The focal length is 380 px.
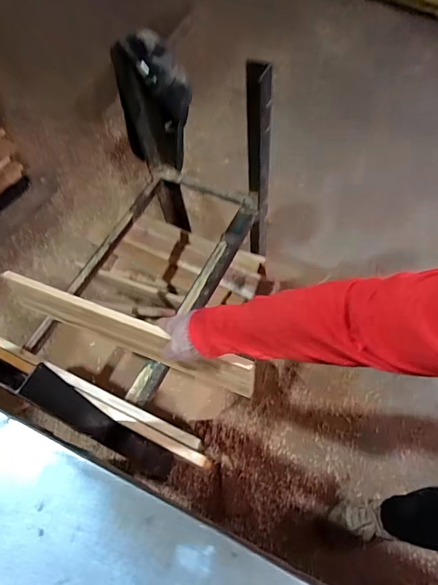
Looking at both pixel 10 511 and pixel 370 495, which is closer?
pixel 10 511

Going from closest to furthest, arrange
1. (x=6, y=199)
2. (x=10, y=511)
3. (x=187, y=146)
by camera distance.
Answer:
(x=10, y=511), (x=6, y=199), (x=187, y=146)

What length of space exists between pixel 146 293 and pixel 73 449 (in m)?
0.716

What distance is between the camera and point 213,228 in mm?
1588

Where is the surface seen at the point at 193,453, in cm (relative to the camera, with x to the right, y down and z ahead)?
(-3.9, 24.4, 57.9)

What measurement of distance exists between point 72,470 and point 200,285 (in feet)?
1.558

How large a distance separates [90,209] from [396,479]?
1436 mm

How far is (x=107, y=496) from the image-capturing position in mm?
407

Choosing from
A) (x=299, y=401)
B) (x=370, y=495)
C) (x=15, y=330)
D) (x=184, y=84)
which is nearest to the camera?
(x=184, y=84)

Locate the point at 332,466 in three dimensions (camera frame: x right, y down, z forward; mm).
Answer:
(312, 478, 1054)

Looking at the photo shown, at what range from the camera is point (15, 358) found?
0.666 meters

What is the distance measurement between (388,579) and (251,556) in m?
0.786

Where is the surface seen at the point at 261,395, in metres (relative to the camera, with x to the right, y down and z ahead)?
(0.129, 0.313, 1.171)

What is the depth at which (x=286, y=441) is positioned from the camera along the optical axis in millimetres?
1103

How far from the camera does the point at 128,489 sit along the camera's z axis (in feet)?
1.342

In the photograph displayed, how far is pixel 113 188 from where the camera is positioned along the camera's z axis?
165.2cm

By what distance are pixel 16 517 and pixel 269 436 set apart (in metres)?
0.813

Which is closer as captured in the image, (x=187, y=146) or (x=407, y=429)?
(x=407, y=429)

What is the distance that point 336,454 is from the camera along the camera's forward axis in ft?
3.504

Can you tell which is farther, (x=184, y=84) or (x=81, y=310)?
(x=184, y=84)

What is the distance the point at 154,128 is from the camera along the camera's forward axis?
3.065 feet

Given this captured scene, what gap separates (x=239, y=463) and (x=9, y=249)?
1.175 metres

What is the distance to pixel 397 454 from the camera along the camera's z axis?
1057 millimetres
